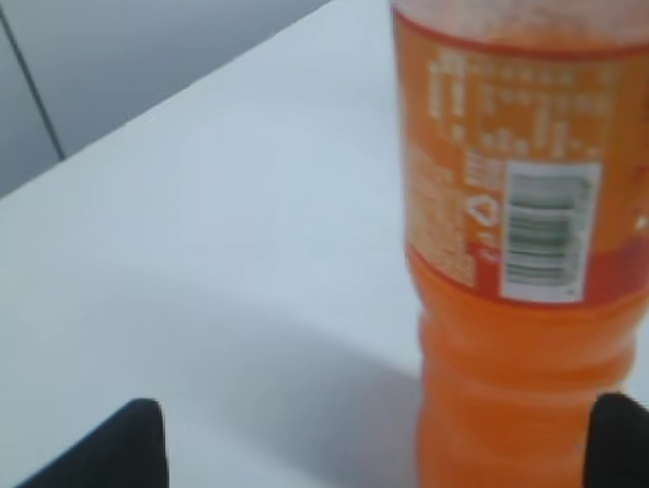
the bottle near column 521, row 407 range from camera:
0.161m
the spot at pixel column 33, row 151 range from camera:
0.522m
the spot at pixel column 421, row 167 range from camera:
0.137m
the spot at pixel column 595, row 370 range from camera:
0.151m
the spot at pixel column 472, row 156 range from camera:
0.121m
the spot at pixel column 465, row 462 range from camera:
0.186m
